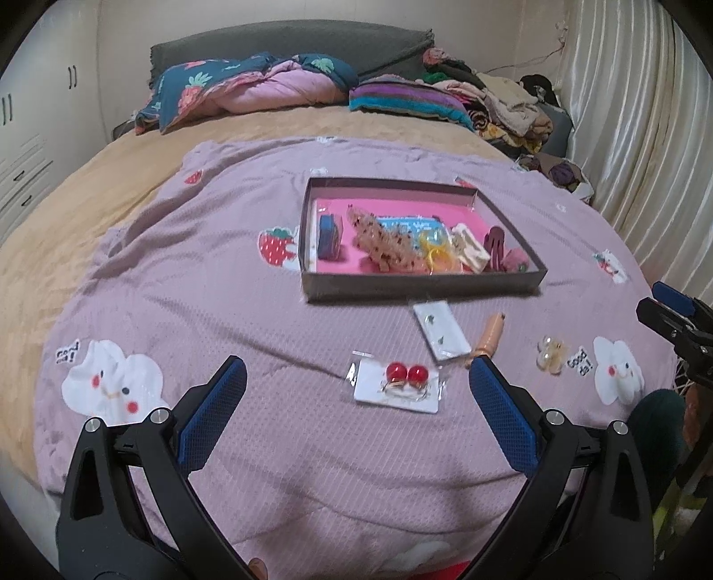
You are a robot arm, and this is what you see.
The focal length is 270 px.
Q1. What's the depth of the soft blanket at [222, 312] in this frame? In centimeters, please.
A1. about 25.2 cm

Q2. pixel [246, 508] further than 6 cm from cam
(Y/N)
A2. Y

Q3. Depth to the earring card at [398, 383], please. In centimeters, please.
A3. about 21.3 cm

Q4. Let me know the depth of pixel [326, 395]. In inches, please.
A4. about 8.2 in

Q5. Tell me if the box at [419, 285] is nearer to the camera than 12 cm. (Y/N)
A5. N

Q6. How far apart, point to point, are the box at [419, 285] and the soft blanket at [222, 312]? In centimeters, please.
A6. about 20.2 cm

